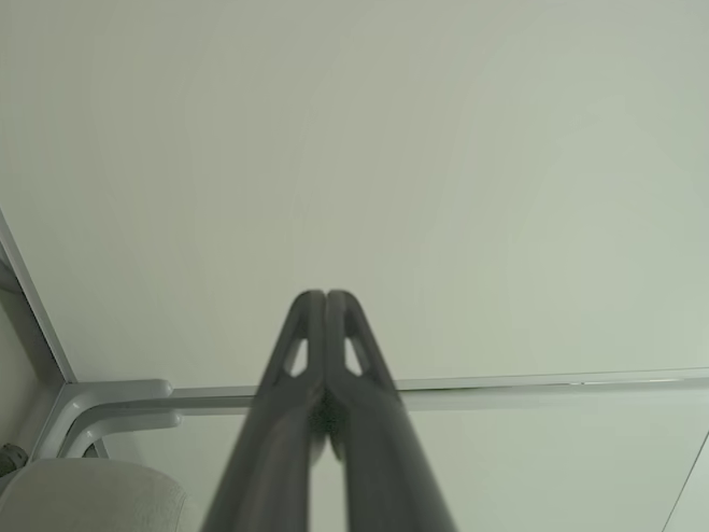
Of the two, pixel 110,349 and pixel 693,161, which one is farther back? pixel 110,349
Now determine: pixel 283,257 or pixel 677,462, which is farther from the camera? pixel 677,462
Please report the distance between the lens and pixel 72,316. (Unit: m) around 0.836 m
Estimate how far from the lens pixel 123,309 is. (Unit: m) around 0.832 m
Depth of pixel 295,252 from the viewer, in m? around 0.782 m
